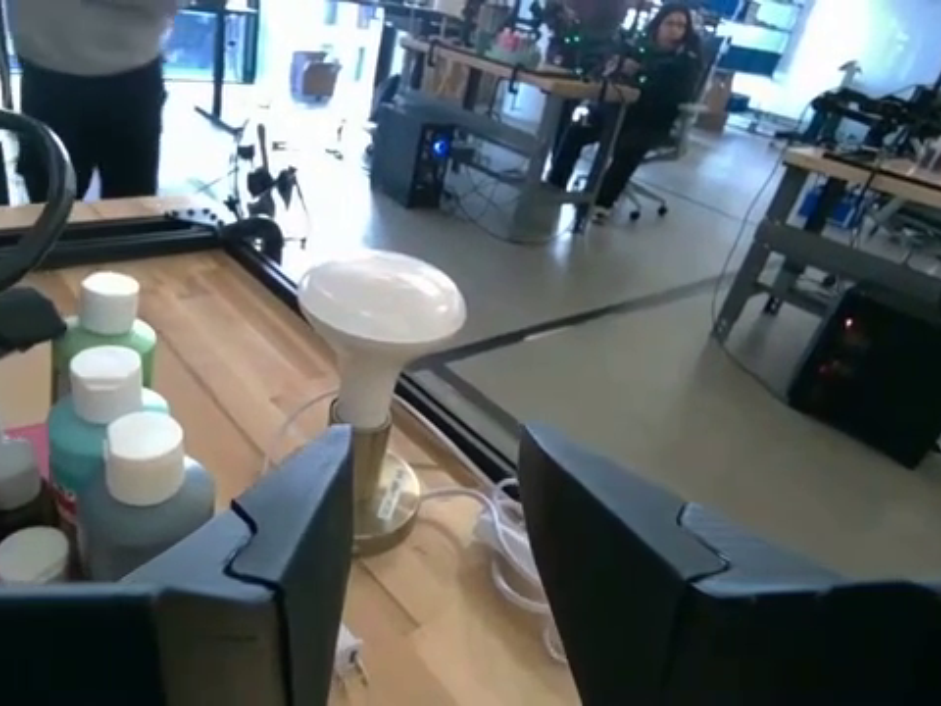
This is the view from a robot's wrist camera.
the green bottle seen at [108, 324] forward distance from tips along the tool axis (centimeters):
18.2
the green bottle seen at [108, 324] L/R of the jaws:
left
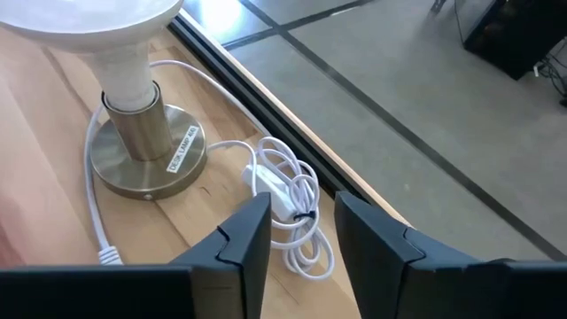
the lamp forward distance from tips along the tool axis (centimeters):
13.0
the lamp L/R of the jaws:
left
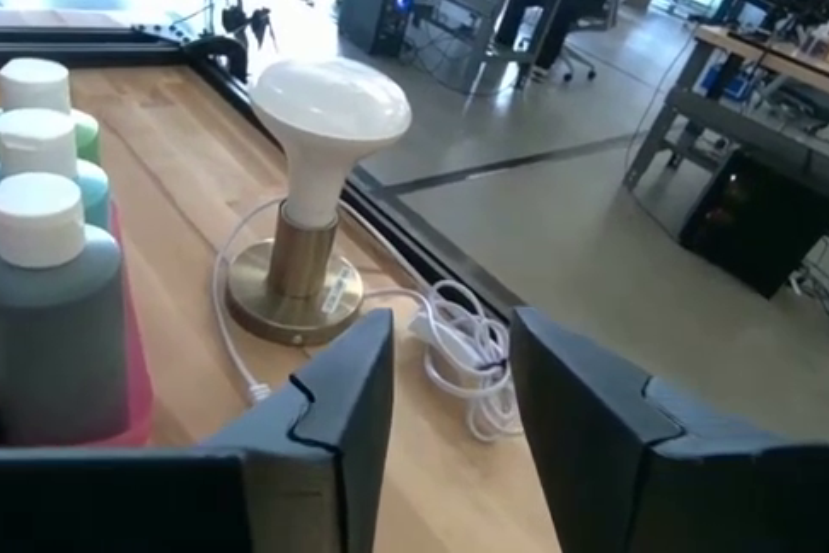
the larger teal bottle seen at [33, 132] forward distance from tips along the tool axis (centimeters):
11.6
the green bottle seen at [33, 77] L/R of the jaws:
left
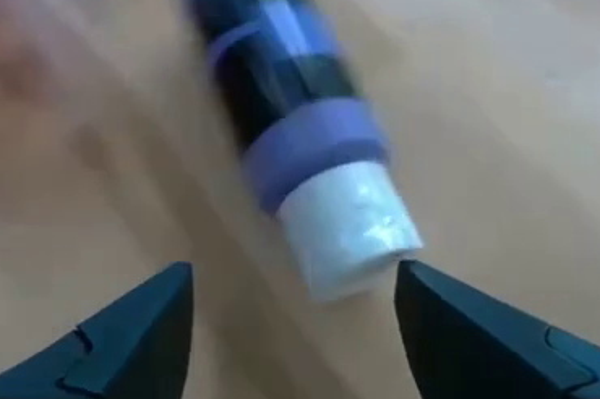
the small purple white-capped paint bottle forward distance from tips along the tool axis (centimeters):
1.3
